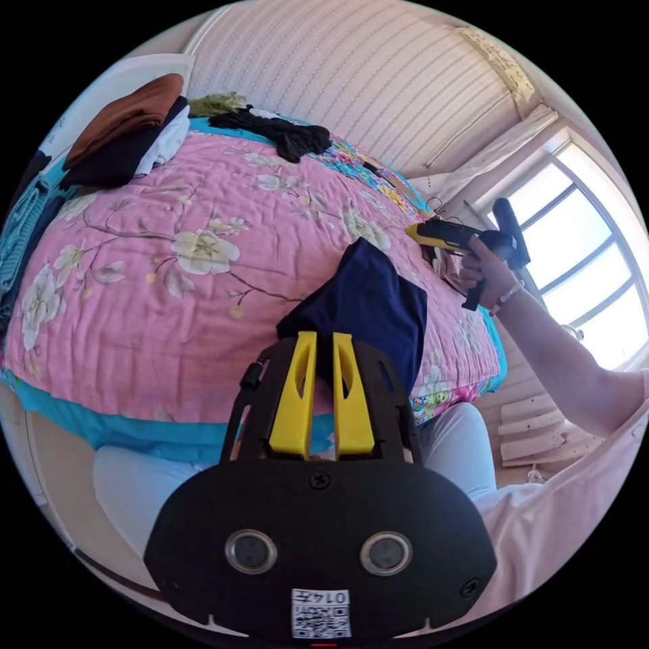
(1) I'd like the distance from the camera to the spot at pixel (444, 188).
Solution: 149.1 cm.
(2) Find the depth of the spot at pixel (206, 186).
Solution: About 27.5 cm from the camera.
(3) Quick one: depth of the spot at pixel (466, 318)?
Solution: About 65.1 cm.
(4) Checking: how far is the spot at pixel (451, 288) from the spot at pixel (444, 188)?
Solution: Somewhere around 177.5 cm.
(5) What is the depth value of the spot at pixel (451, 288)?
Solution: Somewhere near 68.4 cm.
